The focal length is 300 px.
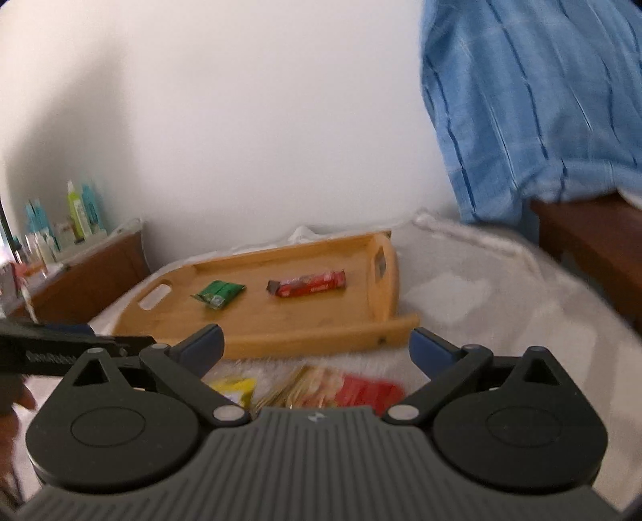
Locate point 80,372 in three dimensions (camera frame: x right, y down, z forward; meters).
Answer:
(-0.068, 0.032, 0.060)

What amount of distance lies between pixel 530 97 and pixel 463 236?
0.928 ft

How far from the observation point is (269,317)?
1.049ft

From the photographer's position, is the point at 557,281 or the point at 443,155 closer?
the point at 557,281

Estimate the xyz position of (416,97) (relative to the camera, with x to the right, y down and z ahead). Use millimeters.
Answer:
(206, -343, 542)

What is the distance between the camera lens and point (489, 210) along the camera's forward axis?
1.576 ft

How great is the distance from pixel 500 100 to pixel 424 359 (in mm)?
537

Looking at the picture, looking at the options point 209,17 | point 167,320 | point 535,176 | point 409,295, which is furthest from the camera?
point 209,17

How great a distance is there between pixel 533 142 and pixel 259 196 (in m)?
0.606

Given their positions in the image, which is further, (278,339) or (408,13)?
(408,13)

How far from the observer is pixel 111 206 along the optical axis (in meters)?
0.782

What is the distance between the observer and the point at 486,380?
75mm

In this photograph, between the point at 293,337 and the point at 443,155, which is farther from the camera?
the point at 443,155

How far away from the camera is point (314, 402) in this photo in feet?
0.518

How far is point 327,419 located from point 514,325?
0.228 metres

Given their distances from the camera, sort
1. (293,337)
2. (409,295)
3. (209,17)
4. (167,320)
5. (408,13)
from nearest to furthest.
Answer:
(293,337) → (409,295) → (167,320) → (408,13) → (209,17)

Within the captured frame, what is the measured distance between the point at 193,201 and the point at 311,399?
701 millimetres

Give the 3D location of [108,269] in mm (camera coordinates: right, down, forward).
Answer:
(-529, 27, 618)

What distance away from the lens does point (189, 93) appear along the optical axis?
62.3cm

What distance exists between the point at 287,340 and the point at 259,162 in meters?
0.531

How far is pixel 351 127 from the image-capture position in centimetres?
60.2

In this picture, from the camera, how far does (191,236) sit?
77.2cm

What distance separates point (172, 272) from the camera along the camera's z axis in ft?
1.547
